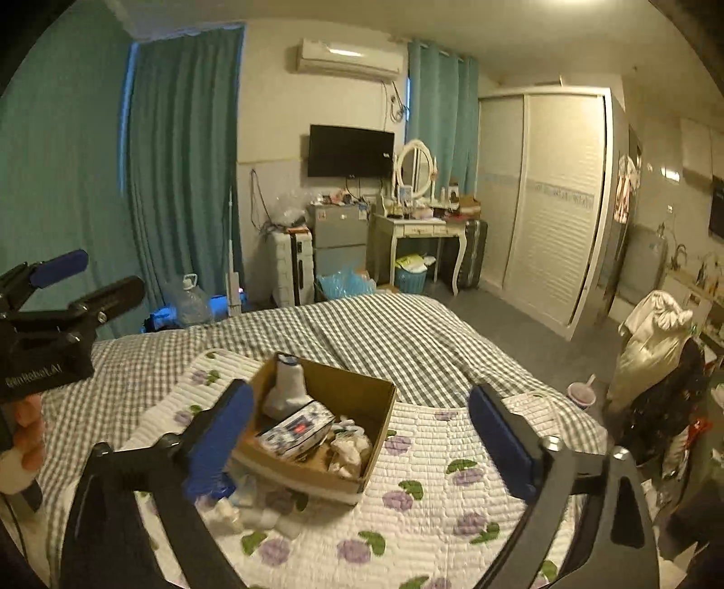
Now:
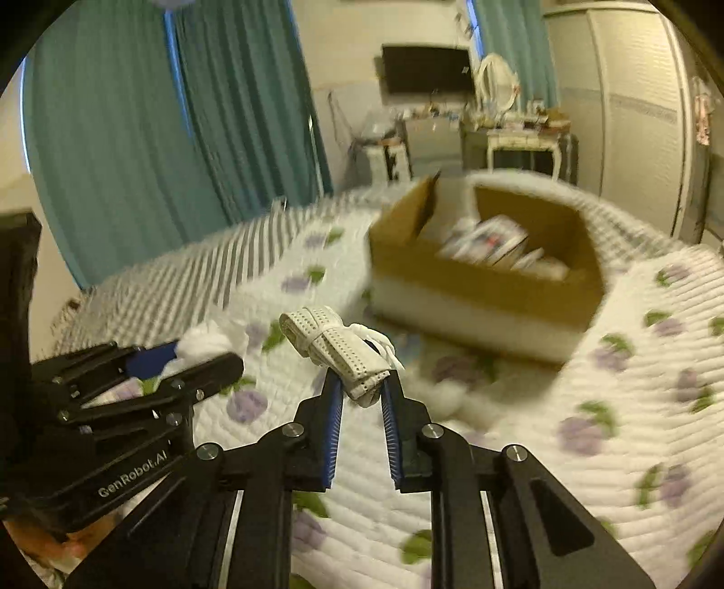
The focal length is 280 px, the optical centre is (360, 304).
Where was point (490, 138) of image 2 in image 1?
[396, 227]
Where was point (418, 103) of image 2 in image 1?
[334, 186]
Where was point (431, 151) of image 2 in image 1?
[336, 240]
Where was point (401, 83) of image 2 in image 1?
[321, 165]
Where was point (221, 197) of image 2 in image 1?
[140, 259]
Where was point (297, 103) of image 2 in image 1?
[222, 176]
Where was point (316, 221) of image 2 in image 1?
[203, 355]
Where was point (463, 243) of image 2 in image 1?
[279, 431]
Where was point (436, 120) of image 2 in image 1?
[346, 208]
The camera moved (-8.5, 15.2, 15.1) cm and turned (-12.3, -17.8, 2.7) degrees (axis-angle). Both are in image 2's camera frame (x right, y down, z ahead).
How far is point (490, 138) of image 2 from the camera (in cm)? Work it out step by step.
Same point in image 1: (396, 227)
Lens distortion: too large to triangulate
Depth ~ 153.7 cm
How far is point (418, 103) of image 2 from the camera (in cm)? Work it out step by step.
Same point in image 1: (334, 186)
Lens distortion: too large to triangulate
Depth ~ 167.6 cm
